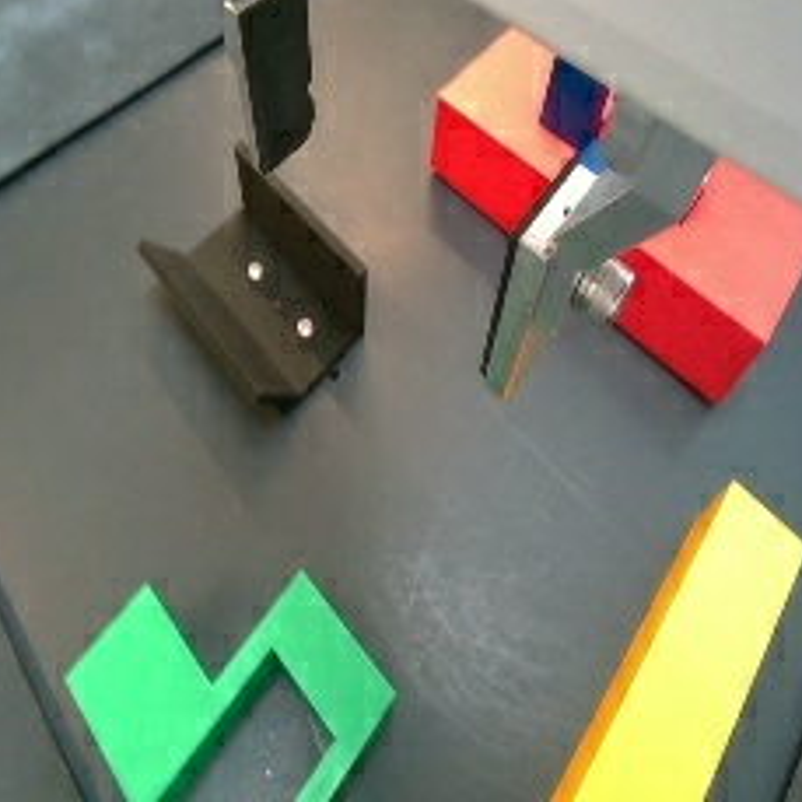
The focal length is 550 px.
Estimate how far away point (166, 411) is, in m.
0.332
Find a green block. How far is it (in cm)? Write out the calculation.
Position in the image: (155, 719)
Edges: (71, 688), (390, 688)
Apparent span = 390 - 71 = 319 px
True span ≈ 14.0 cm
Distance from the camera = focal length · true span / apparent span = 550 · 14.0 / 319 = 24.1 cm
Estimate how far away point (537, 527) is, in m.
0.301
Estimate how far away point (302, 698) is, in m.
0.263
